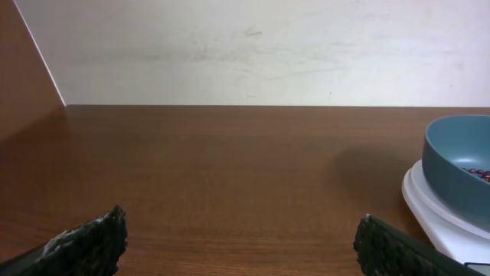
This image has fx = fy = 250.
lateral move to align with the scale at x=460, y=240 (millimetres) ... 219 to the right
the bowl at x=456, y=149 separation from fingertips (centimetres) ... 35.8
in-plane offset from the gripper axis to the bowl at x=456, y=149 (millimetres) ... 277 to the right / 82 down
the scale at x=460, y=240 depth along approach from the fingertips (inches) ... 4.3
